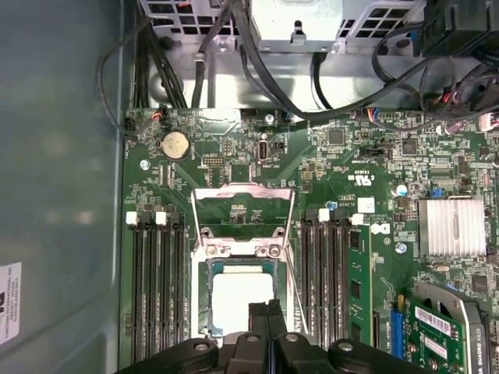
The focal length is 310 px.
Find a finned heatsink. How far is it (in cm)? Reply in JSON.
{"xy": [451, 227], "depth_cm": 22.8}
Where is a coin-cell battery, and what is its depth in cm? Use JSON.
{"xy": [174, 143], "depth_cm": 23.0}
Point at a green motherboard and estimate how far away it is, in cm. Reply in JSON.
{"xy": [367, 178], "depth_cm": 23.8}
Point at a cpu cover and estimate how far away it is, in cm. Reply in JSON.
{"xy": [242, 192], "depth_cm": 23.2}
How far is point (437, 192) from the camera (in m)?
0.228
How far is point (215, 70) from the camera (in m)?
0.256
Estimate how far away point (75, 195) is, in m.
0.171
